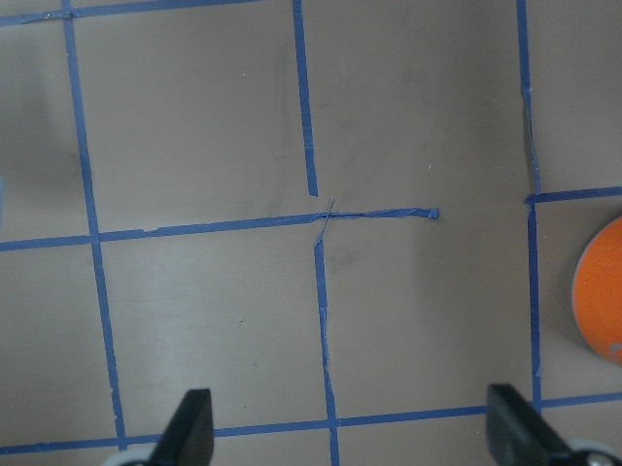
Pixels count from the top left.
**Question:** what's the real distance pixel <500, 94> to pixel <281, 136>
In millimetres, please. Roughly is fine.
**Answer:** approx. 238 mm

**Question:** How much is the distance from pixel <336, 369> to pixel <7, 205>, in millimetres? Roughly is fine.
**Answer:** approx. 405 mm

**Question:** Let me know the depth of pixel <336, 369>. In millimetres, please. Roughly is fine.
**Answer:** approx. 512 mm

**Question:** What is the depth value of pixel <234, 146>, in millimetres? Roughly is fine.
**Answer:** approx. 484 mm

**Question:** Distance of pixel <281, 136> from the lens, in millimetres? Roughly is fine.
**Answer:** approx. 483 mm

